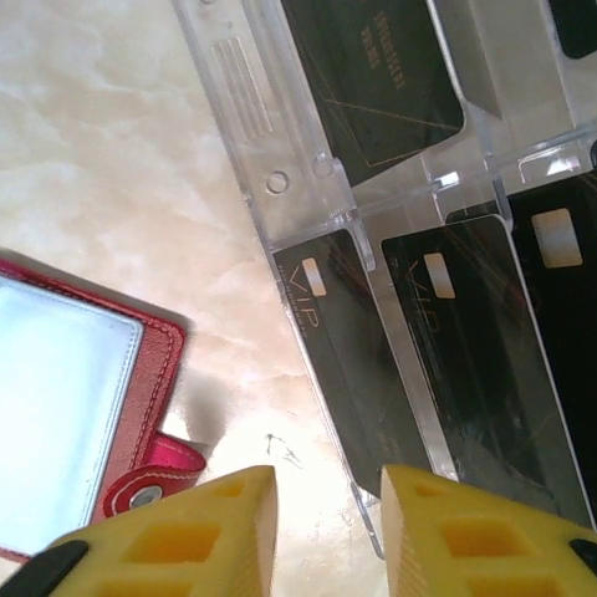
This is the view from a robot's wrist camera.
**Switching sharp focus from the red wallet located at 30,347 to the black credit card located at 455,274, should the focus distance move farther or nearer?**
nearer

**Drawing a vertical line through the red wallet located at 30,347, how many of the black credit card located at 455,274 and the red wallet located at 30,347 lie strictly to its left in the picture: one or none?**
none

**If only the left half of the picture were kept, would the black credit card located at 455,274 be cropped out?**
yes

